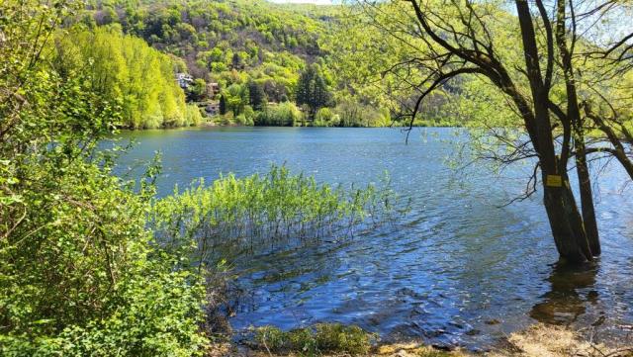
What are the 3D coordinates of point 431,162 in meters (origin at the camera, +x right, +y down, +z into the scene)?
(11.11, -1.53, 43.94)

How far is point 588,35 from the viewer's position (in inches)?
440

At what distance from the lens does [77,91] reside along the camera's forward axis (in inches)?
233

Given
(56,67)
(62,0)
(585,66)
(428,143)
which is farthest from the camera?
(428,143)

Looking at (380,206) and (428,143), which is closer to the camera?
(380,206)

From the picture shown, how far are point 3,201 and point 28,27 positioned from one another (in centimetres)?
277

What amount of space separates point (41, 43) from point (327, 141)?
6636 centimetres

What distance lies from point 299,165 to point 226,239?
23647 millimetres

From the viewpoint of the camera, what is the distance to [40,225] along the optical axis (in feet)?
16.9

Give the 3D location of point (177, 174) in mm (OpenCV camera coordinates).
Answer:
(-9734, -277, 31922)

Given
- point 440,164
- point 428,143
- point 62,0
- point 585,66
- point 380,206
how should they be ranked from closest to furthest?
1. point 62,0
2. point 585,66
3. point 380,206
4. point 440,164
5. point 428,143

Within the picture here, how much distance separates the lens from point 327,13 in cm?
1398

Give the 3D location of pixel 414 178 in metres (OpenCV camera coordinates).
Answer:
(7.27, 0.00, 33.69)

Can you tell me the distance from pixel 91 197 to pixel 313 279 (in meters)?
8.29

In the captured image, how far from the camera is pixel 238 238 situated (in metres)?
16.7

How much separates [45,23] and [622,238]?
64.4ft

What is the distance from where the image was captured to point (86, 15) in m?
6.24

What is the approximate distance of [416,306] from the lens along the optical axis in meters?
10.9

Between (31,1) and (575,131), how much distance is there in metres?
11.8

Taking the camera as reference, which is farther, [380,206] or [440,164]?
[440,164]

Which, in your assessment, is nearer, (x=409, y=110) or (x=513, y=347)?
(x=513, y=347)

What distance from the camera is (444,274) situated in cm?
1348

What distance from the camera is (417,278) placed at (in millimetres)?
13117
